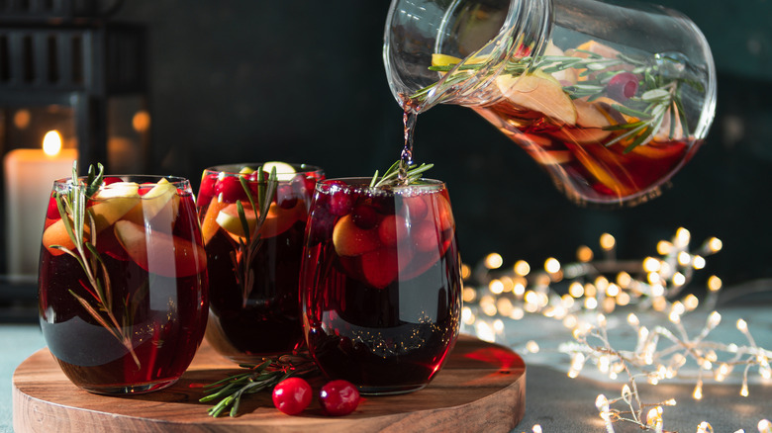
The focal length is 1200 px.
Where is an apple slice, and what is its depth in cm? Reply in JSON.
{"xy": [160, 250], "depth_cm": 64.0}
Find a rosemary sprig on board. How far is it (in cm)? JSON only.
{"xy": [254, 382], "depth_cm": 66.5}
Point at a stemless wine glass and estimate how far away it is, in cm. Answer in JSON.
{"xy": [122, 281], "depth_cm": 63.3}
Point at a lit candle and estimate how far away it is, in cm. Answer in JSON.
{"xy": [31, 199], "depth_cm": 95.9}
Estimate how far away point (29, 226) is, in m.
0.964
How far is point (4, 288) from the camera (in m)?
0.949
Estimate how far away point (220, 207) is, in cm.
70.4
